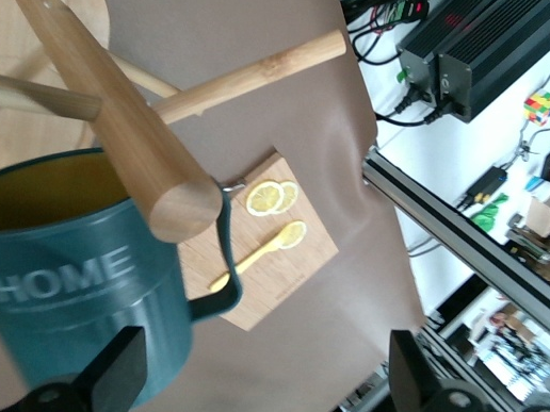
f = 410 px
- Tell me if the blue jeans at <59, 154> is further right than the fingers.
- blue jeans not found
